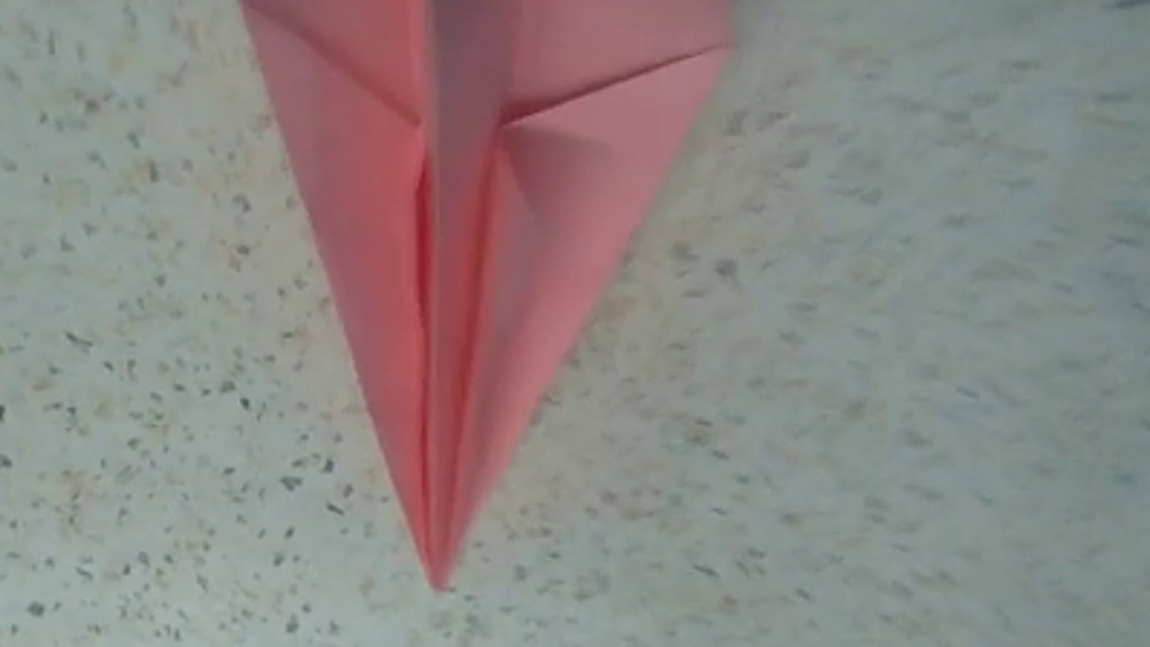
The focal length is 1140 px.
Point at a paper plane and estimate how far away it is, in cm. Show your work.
Location: (486, 73)
Endpoints: (284, 135), (728, 42)
Span in the image = sqrt((728 - 284)**2 + (135 - 42)**2) = 454 px
Actual span ~ 9.7 cm
Depth = focal length * actual span / span in the image = 1140 * 9.7 / 454 = 24.4 cm
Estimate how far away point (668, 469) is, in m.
0.257
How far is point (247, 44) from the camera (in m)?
0.256
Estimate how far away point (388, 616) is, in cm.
26.5
